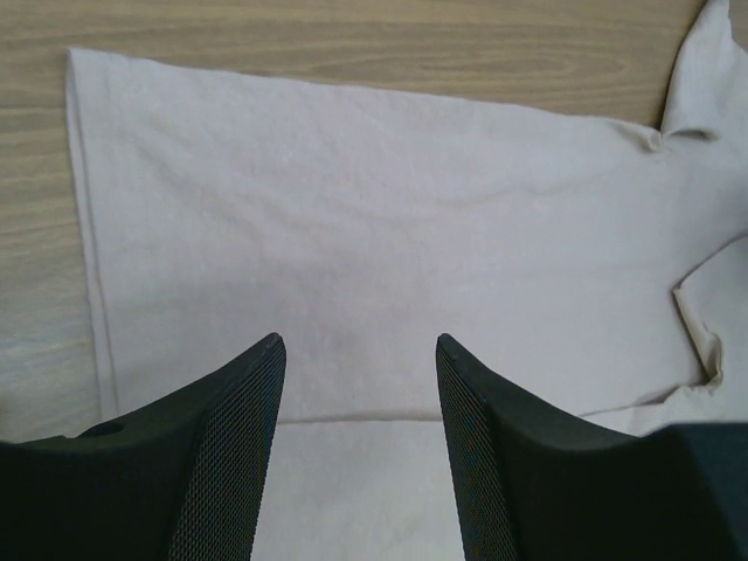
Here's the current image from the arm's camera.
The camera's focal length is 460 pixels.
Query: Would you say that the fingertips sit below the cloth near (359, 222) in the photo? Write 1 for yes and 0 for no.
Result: 1
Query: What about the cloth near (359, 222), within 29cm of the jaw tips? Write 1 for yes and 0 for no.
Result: 1
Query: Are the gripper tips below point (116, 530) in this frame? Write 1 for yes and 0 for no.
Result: 0
